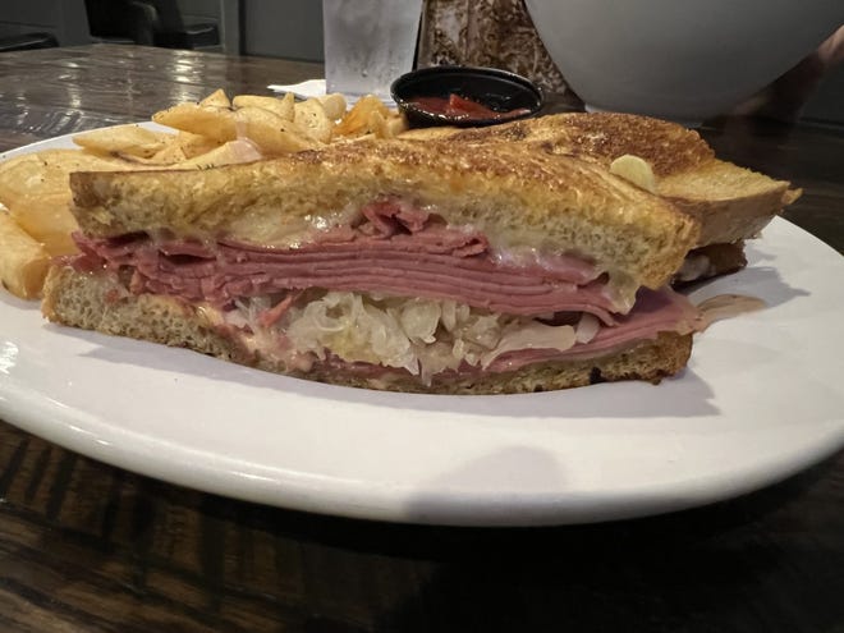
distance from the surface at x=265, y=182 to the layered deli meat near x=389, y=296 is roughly 3.7cm
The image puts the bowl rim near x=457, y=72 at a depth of 37.3cm.
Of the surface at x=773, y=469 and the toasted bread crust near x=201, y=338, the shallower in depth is the surface at x=773, y=469.
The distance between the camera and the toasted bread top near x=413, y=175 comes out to 20.2cm.
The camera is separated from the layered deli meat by 21.0cm.
